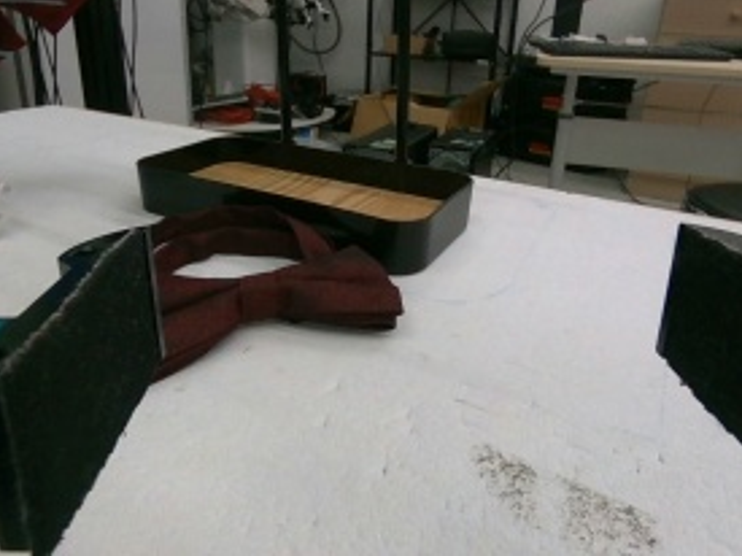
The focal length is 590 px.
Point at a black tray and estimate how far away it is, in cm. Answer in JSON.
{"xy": [406, 244], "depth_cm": 29.1}
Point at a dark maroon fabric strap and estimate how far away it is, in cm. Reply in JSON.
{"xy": [333, 290], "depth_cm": 24.7}
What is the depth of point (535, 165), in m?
2.841
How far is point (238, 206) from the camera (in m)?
0.325
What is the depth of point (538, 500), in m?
0.168
